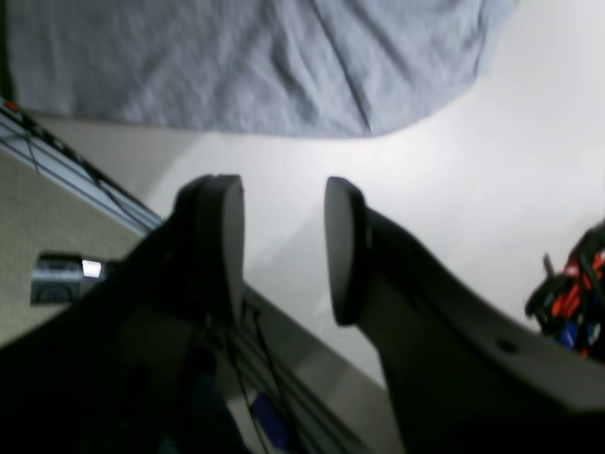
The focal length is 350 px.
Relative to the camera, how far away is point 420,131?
1.146 feet

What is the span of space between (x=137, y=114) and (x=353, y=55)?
0.180 metres

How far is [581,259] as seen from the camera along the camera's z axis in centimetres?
61.0

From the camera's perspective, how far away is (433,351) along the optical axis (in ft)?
0.211

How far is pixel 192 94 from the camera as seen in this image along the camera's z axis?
0.222m

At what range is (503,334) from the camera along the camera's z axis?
0.058 meters

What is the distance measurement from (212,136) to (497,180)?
1.229ft

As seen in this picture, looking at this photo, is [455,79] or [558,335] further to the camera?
[558,335]

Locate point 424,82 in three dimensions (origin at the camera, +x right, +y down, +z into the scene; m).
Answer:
(0.117, -0.139, 0.339)

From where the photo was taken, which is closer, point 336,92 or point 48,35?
point 48,35

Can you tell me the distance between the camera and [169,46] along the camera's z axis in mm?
208

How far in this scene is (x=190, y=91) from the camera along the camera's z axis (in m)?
0.220

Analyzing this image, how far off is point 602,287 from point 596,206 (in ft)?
0.481

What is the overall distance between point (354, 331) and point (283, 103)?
227 millimetres

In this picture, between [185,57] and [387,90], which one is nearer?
[185,57]

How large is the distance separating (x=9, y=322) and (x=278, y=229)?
0.947 m

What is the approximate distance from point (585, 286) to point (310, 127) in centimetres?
61.9

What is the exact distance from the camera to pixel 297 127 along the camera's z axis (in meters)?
0.270

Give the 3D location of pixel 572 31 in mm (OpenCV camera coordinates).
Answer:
(367, -266, 486)

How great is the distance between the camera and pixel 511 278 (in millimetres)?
523

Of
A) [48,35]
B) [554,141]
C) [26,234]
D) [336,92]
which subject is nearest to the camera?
[48,35]

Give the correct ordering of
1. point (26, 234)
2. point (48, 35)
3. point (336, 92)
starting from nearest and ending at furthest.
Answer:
1. point (48, 35)
2. point (336, 92)
3. point (26, 234)

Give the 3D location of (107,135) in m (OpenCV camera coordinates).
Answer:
(-0.116, -0.054, 0.198)
